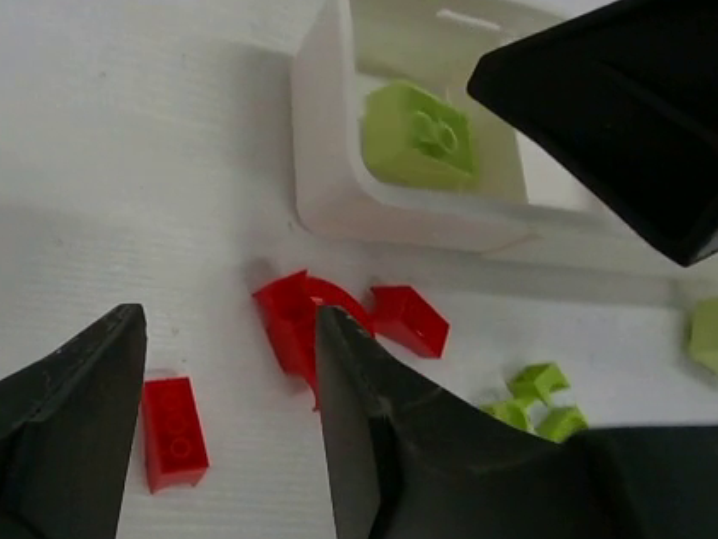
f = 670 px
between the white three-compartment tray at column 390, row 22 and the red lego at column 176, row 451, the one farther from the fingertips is the white three-compartment tray.
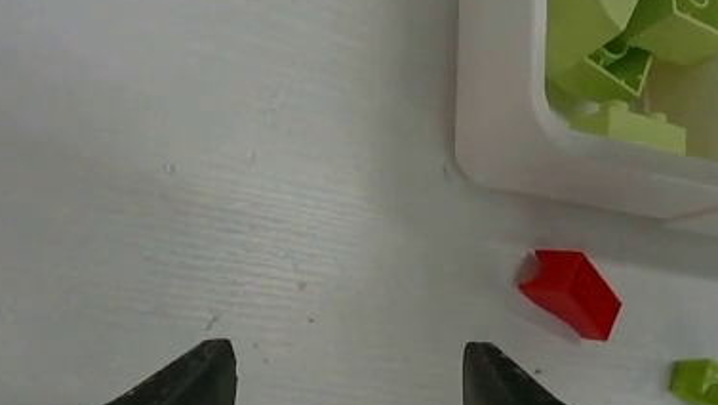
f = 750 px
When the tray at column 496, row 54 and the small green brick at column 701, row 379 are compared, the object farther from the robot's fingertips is the small green brick.
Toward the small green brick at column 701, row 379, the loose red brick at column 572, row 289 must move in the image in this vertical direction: down.
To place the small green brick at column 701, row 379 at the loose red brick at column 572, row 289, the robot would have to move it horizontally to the left in the image.
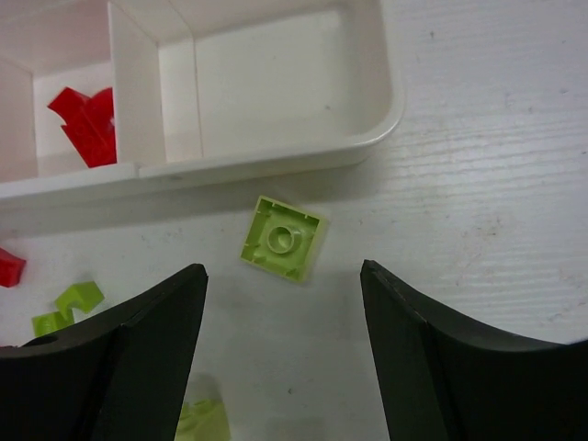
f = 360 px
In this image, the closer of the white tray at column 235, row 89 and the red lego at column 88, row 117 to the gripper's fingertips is the white tray.
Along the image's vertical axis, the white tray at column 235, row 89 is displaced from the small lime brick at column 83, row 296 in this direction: up.
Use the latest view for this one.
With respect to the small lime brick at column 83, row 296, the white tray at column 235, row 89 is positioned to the right in the frame.
